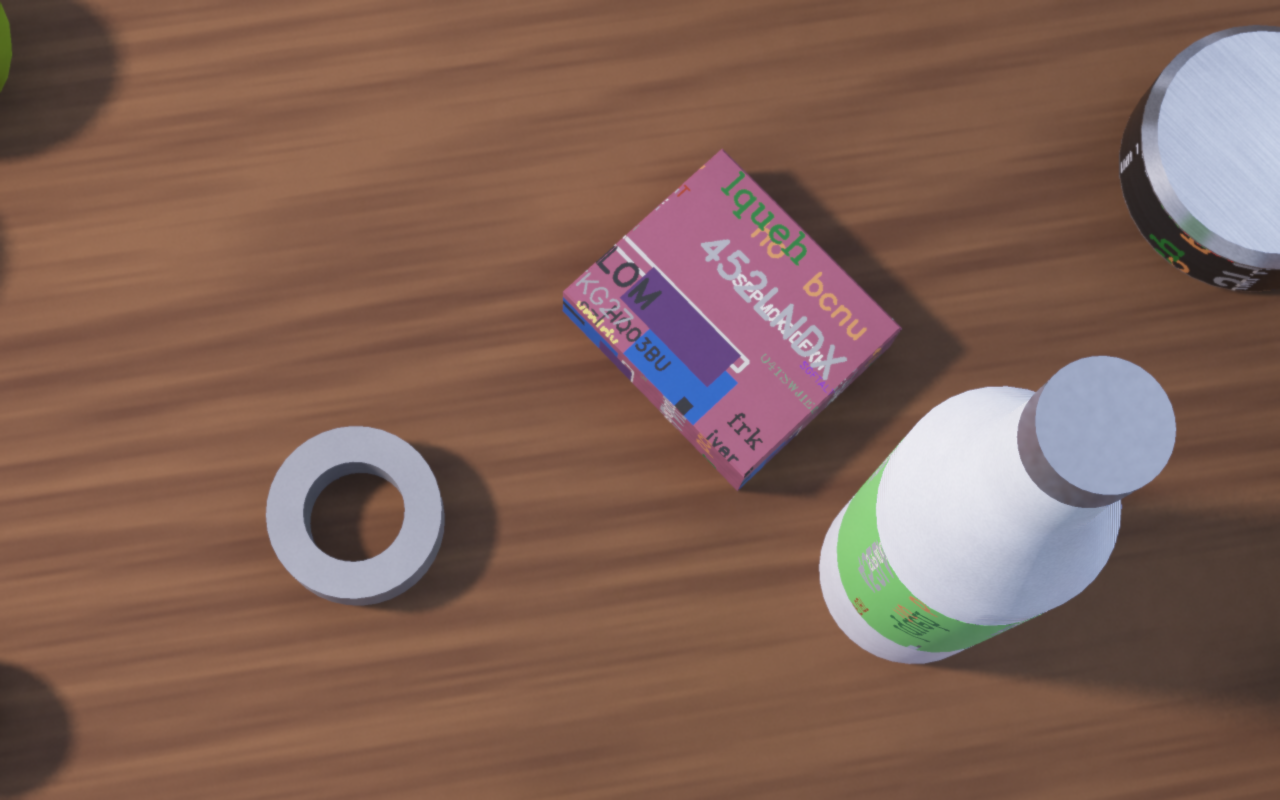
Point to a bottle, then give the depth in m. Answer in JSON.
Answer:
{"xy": [994, 510], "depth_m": 0.460}

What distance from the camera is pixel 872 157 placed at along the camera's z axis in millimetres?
668

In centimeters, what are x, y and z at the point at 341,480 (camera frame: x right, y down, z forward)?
(-9.7, 2.6, 63.6)

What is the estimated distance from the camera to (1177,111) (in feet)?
2.097

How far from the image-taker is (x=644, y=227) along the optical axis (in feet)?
2.076

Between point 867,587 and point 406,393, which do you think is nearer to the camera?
point 867,587

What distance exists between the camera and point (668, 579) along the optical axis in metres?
0.633

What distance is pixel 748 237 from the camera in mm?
633

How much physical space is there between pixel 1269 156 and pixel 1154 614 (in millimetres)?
154

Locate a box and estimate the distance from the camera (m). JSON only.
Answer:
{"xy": [729, 318], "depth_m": 0.627}

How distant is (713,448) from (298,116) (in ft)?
0.602

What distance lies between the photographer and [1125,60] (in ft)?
2.231

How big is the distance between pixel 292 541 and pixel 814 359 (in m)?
0.175

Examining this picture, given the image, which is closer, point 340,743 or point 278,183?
point 340,743

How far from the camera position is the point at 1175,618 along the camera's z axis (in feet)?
2.091

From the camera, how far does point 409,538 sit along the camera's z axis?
0.613 m

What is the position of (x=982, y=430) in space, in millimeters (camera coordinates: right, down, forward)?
(83, 7, 470)

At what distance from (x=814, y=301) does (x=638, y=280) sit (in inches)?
2.25

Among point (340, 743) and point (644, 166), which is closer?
point (340, 743)
